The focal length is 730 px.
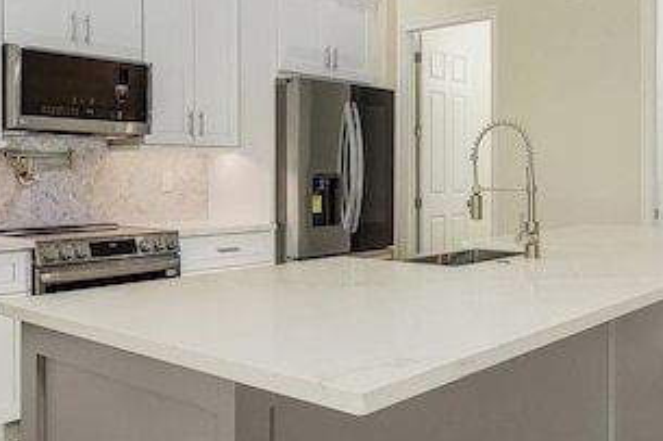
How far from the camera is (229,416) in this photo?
124 centimetres

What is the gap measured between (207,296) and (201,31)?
277cm

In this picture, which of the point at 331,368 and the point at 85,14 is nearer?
the point at 331,368

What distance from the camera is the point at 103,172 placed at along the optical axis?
163 inches

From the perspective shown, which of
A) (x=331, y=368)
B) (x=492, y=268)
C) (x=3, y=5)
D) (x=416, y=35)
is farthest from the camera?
(x=416, y=35)

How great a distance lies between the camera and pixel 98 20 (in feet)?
12.2

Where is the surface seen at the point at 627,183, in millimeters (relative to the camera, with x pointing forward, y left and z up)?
(4780, -1963, 250)

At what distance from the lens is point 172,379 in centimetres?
135

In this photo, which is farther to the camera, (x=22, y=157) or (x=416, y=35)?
(x=416, y=35)

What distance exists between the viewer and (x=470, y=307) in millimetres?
1615

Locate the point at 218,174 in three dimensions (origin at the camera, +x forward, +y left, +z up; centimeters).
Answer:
(464, 71, 30)

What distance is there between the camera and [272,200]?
4308mm

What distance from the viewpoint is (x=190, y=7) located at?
4118mm

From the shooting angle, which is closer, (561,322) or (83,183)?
(561,322)

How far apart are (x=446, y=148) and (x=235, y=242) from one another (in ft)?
9.08

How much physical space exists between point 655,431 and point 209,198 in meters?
2.99

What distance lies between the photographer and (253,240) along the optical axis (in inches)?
164

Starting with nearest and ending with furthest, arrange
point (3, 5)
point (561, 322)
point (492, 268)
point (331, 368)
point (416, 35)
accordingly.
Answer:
point (331, 368), point (561, 322), point (492, 268), point (3, 5), point (416, 35)

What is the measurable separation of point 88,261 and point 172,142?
37.4 inches

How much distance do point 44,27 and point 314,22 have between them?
1.59 meters

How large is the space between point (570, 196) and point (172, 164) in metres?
2.72

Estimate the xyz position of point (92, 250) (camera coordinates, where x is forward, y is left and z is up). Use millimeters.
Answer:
(3405, 1093, -133)

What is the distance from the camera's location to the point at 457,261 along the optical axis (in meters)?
2.60
